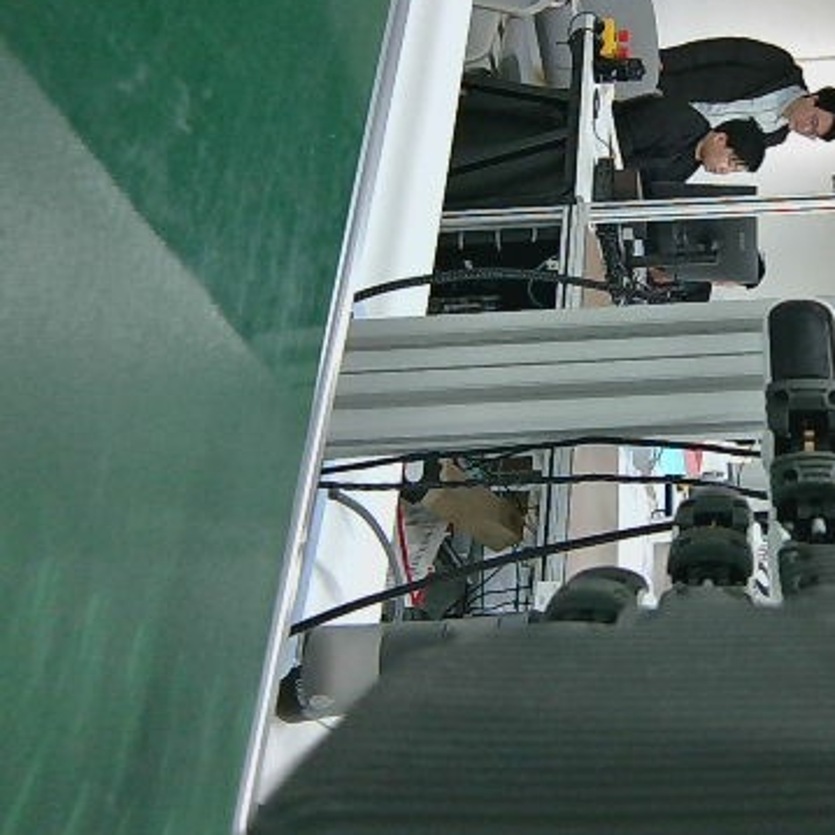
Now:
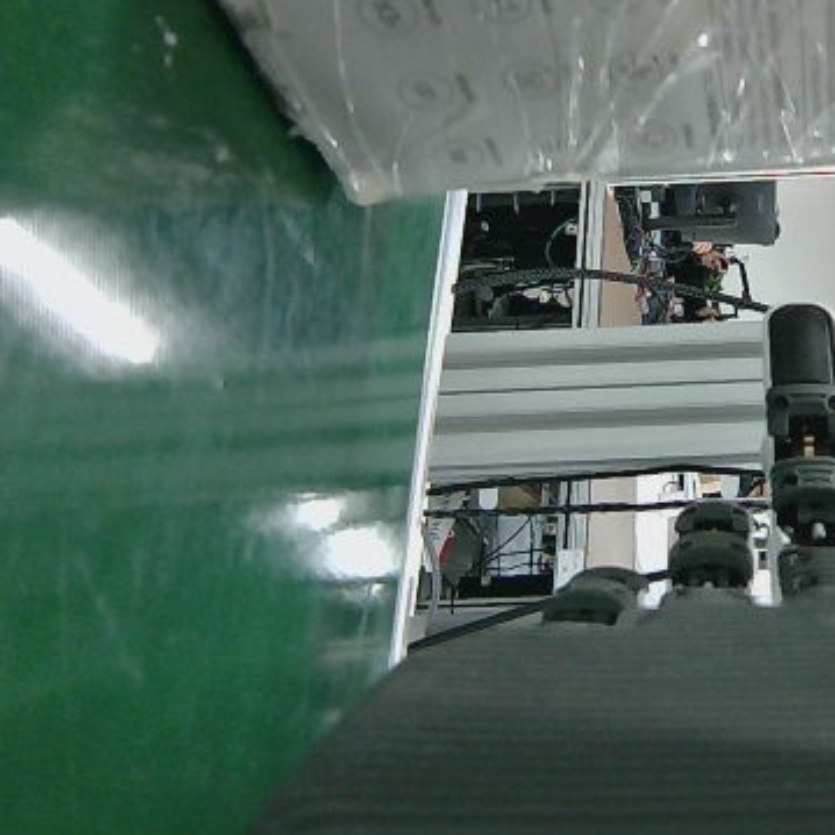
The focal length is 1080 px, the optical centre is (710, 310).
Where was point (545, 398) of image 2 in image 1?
[509, 373]
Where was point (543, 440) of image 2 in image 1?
[508, 411]
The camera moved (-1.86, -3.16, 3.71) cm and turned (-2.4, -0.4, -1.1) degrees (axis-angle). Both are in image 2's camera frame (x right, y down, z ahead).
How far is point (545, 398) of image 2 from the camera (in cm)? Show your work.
Same point in image 1: (509, 373)
Lens distortion: small
With the camera's turn undone = (509, 373) rotated by (2.4, 0.4, 1.1) degrees = (516, 324)
Disparity in y = 324 - 398 = -74 px
Pixels from centre = 324 - 310 = 14 px
Depth = (focal length × move down - pixels from centre × move ahead) / disparity = (1080 × (-3.16) - 14 × 3.71) / (-74) = (-3412.8 - 51.94) / (-74) = -3464.74 / (-74) = 46.8 cm
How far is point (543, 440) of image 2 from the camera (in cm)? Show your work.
Same point in image 1: (508, 411)
Lens distortion: small
With the camera's turn undone = (508, 411) rotated by (2.4, 0.4, 1.1) degrees = (515, 362)
Disparity in y = 362 - 440 = -78 px
Pixels from centre = 362 - 310 = 52 px
Depth = (focal length × move down - pixels from centre × move ahead) / disparity = (1080 × (-3.16) - 52 × 3.71) / (-78) = (-3412.8 - 192.92) / (-78) = -3605.72 / (-78) = 46.2 cm
